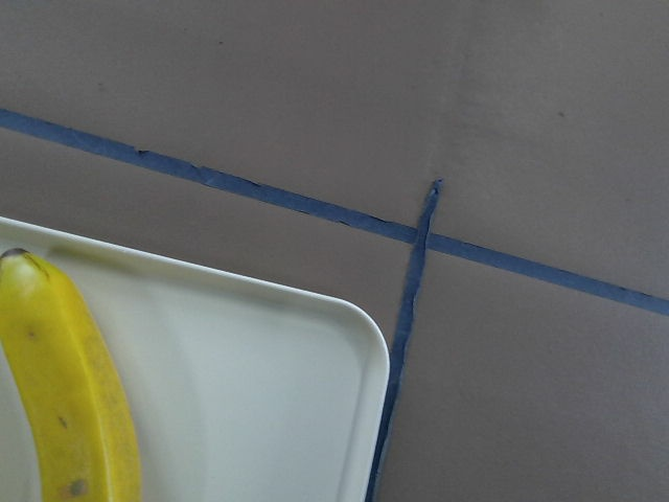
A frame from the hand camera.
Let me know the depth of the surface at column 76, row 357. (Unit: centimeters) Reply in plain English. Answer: The camera sees the surface at column 76, row 357 at a depth of 20.9 cm.
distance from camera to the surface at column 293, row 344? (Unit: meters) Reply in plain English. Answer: The z-distance from the camera to the surface at column 293, row 344 is 0.258 m.
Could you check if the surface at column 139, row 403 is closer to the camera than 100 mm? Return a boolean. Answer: false
